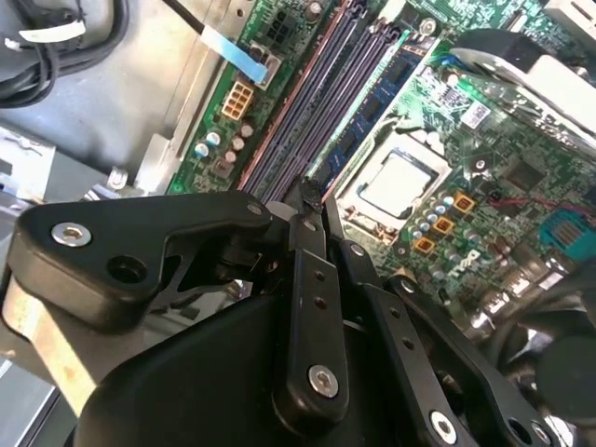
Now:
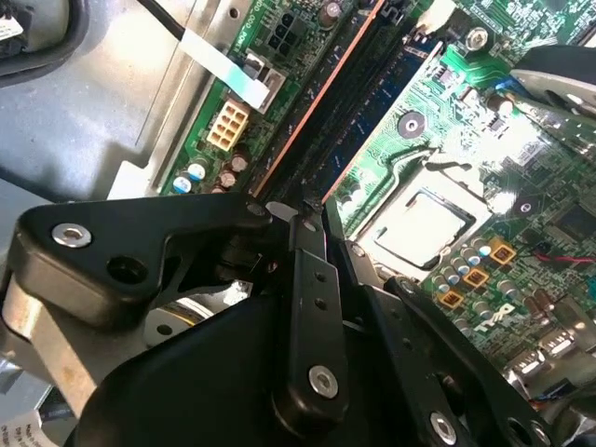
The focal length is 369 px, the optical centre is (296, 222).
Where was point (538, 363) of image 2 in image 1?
[504, 303]
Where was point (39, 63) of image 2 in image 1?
[89, 57]
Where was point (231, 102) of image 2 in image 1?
[240, 81]
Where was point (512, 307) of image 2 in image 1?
[478, 253]
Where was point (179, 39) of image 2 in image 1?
[199, 33]
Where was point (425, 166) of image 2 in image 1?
[394, 130]
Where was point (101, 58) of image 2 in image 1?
[137, 51]
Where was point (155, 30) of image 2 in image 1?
[179, 28]
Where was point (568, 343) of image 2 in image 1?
[527, 283]
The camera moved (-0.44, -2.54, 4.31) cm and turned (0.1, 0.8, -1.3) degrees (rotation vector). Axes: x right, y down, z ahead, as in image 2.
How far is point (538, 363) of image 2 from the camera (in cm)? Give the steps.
Same point in image 1: (504, 303)
Lens distortion: small
Without the rotation = (504, 303) rotated by (-0.1, -0.8, 1.3) degrees = (495, 308)
Parallax in y = 308 - 363 = -55 px
Pixels from centre = 308 - 222 = 86 px
Depth = (focal length * move down - pixels from centre * move ahead) / parallax = (369 * (-2.54) - 86 * 4.31) / (-55) = (-937.26 - 370.66) / (-55) = -1307.92 / (-55) = 23.8 cm
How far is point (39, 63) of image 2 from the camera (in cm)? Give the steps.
Same point in image 1: (89, 57)
Lens distortion: small
Without the rotation = (89, 57) rotated by (-0.1, -0.8, 1.3) degrees = (86, 52)
Parallax in x = 86 - 39 = 47 px
Pixels from centre = 86 - 296 = -210 px
Depth = (focal length * move right - pixels from centre * move ahead) / parallax = (369 * (-0.44) - (-210) * 4.31) / 47 = (-162.36 - (-905.1)) / 47 = 742.74 / 47 = 15.8 cm
